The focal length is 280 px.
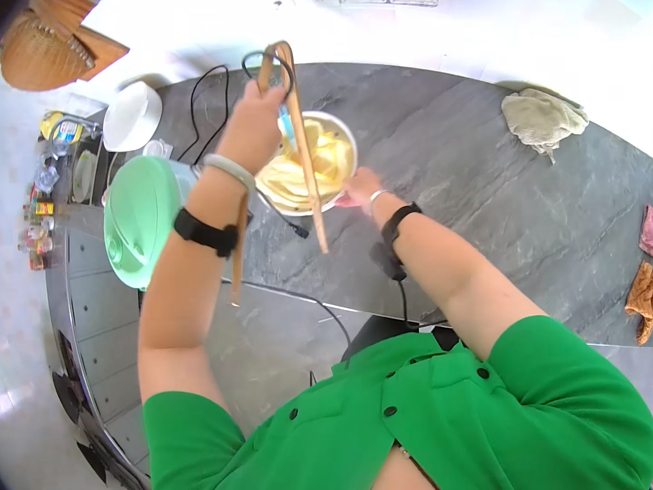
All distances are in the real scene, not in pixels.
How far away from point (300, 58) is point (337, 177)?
0.388 m

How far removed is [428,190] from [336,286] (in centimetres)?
29.8

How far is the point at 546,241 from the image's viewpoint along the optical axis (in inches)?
19.58

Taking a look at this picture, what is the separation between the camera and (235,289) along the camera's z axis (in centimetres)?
31.0

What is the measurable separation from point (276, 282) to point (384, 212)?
35.6 cm

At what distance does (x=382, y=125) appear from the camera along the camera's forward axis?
0.596 metres

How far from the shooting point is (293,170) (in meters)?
0.564

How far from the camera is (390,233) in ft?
1.319

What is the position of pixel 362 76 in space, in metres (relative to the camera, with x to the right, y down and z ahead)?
(0.074, -0.419, 0.596)

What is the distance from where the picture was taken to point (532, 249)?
50.9 centimetres

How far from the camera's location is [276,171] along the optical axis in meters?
0.568

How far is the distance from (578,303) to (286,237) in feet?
2.513

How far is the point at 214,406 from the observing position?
0.211m

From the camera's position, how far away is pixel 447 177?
0.559 metres

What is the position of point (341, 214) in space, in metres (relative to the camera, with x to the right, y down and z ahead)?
(0.034, -0.068, 0.627)

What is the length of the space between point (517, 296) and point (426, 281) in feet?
0.429

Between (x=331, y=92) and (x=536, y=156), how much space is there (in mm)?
524

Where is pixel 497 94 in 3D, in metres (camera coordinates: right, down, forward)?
(0.400, -0.378, 0.512)
